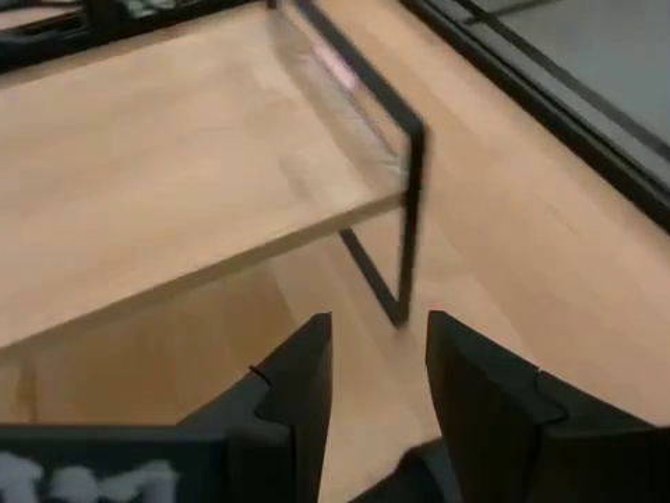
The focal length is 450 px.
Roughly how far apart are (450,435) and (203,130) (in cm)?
19.9

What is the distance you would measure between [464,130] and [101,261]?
361 millimetres

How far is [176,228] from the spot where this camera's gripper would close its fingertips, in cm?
12.0

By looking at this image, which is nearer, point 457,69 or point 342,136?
point 342,136

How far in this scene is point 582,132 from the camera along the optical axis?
419 mm

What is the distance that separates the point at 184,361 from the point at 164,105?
0.17 metres

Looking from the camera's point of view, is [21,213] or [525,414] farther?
[21,213]

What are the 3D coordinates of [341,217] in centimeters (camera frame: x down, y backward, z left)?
(-1.5, -19.7, -0.3)

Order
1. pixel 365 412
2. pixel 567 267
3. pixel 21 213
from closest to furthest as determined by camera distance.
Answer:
1. pixel 21 213
2. pixel 365 412
3. pixel 567 267

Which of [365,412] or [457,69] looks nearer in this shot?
[365,412]

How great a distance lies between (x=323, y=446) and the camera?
3.46 inches

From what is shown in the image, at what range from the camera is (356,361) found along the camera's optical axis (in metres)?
0.31

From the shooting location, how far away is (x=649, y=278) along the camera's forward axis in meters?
0.34

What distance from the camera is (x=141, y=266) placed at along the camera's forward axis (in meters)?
0.18

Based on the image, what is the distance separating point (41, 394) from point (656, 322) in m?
0.44

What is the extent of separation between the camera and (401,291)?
283 mm

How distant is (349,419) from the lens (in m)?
0.29

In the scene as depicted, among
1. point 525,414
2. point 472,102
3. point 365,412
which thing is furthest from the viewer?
point 472,102

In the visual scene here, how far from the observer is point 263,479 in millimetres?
44

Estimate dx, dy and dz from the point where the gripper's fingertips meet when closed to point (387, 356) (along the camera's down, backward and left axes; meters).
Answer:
(0.054, -0.206, -0.026)

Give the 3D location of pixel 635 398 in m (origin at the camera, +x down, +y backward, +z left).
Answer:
(0.094, -0.286, -0.192)

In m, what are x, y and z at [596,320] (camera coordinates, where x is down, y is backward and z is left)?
(0.049, -0.319, -0.185)

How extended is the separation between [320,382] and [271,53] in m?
0.25

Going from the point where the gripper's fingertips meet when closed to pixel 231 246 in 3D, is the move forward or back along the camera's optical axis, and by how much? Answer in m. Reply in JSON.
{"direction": "forward", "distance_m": 0.077}

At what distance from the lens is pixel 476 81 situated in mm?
486

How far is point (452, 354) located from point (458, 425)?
0.043 ft

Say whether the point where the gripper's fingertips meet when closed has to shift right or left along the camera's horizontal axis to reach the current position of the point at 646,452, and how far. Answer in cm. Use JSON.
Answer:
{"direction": "right", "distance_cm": 1.8}
